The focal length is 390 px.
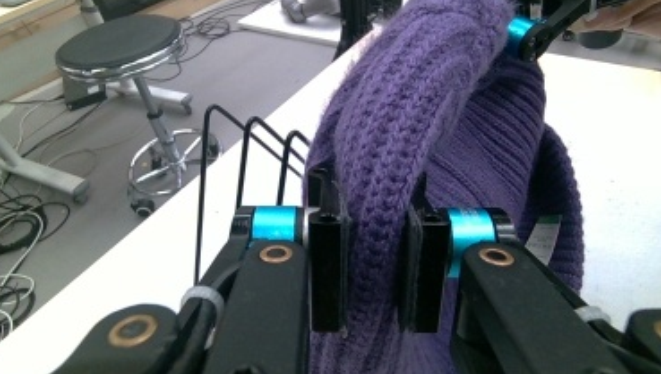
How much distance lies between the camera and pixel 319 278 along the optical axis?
8.5 cm

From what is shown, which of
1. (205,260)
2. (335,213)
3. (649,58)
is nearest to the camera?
(335,213)

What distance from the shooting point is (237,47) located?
2123 mm

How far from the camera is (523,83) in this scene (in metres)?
0.155

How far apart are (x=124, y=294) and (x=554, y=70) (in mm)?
596

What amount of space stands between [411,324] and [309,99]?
0.498 meters

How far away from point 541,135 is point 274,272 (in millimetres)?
148

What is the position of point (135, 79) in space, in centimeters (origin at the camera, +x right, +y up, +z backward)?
(-53.8, 29.6, -105.2)

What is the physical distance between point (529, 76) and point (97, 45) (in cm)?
108.1

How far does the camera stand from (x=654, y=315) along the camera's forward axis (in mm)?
58

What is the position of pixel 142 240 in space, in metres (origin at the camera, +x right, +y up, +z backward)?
(-0.201, -0.057, -0.413)

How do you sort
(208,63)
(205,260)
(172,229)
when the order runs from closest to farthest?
(205,260) < (172,229) < (208,63)

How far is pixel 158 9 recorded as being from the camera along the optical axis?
7.891 feet

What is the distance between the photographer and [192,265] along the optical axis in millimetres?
369

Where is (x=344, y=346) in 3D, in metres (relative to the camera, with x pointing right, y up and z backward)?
(0.004, -0.040, -0.099)

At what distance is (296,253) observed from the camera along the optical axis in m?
0.074

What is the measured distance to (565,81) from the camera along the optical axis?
516 millimetres

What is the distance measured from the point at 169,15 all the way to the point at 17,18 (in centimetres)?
161.6

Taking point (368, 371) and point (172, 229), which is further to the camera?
point (172, 229)

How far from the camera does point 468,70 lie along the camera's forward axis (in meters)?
0.095

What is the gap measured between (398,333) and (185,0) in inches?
113.38

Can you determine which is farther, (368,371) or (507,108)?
(507,108)

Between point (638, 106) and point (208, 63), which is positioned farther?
point (208, 63)
